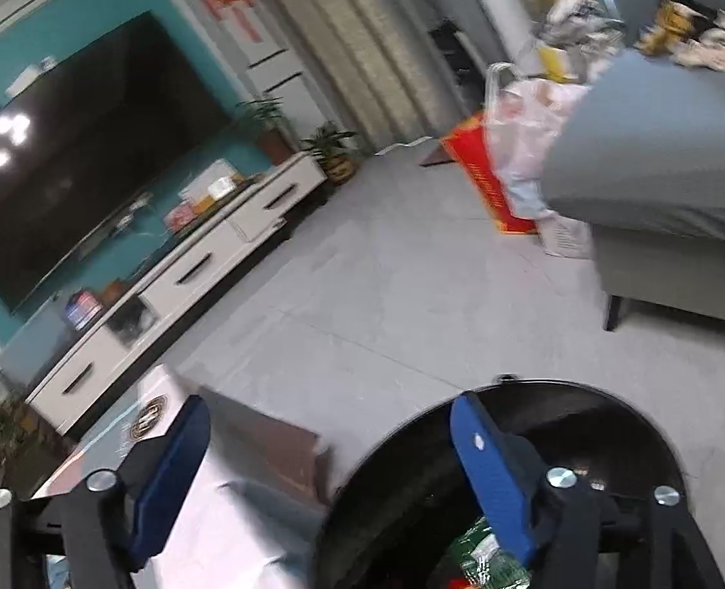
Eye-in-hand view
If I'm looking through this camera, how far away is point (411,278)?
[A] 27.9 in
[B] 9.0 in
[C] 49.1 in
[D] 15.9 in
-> [C] 49.1 in
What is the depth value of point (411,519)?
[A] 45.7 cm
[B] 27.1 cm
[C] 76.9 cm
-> [B] 27.1 cm
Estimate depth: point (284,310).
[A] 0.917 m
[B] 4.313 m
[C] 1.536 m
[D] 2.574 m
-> [C] 1.536 m
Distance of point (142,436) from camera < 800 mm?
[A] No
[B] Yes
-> [B] Yes
